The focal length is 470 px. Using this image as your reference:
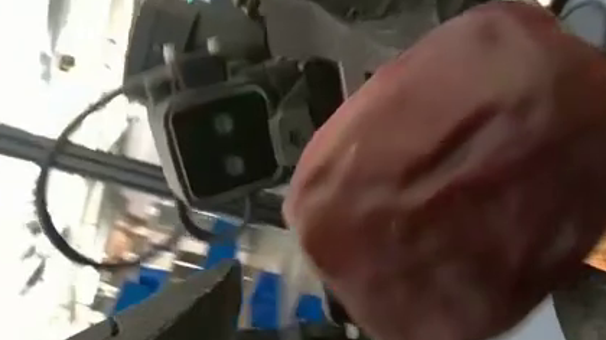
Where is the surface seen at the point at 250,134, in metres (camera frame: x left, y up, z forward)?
(0.023, 0.015, 0.209)

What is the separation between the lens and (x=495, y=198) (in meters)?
0.085

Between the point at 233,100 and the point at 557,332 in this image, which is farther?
the point at 557,332

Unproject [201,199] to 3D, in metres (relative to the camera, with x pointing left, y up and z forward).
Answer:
(0.043, -0.013, 0.202)

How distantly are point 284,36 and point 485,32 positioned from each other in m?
0.098

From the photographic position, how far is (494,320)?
0.091 meters

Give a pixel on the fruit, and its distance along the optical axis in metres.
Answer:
(465, 182), 0.085 metres

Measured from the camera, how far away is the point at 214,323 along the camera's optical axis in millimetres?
90

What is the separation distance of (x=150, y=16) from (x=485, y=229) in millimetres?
216

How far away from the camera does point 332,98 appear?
0.648ft

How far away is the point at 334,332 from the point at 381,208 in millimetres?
794

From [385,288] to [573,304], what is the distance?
0.129 ft

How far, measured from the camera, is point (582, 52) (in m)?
0.085

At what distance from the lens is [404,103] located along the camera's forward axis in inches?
3.52

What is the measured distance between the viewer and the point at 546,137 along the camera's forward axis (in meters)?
0.083

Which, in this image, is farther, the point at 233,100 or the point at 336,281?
the point at 233,100

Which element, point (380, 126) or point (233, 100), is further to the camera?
point (233, 100)

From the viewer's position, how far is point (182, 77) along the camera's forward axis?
0.205 m
